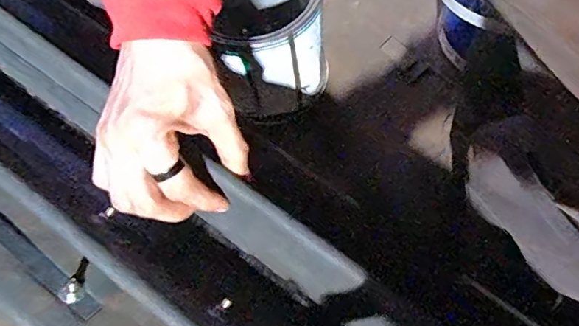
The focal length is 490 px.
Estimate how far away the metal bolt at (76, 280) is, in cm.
35.4
